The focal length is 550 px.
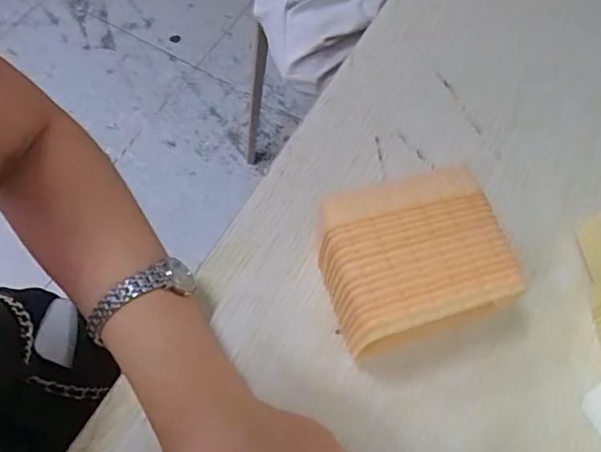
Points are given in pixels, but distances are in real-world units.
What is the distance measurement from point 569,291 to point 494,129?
13.1 centimetres

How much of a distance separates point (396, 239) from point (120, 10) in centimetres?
137.3

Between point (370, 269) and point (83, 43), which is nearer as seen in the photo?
point (370, 269)

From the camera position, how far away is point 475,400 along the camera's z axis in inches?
12.95

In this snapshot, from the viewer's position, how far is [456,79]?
43.5 centimetres

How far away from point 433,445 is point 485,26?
0.33 meters

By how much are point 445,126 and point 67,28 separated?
129.7 cm

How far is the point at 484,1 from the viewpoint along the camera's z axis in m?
0.46

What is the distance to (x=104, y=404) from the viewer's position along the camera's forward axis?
1.054 feet

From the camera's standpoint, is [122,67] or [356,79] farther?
[122,67]

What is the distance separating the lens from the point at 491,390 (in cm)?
33.1

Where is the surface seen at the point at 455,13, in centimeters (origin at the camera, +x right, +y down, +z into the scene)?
(12.9, -17.7, 45.5)

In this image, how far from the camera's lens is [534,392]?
33.2 cm

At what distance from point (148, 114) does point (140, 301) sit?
1058 millimetres

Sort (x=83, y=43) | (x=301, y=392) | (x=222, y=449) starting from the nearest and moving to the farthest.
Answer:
(x=222, y=449)
(x=301, y=392)
(x=83, y=43)

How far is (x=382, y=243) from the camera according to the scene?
302mm

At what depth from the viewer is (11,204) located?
0.34 meters

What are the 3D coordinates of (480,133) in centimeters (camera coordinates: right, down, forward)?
(13.7, -7.0, 41.5)

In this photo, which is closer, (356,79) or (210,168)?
(356,79)

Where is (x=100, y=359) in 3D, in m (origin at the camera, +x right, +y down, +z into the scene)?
(-0.178, 0.118, 0.487)

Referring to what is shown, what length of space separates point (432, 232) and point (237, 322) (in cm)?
13.4

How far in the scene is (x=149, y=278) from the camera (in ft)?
1.00

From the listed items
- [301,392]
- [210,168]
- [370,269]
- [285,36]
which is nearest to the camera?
[370,269]
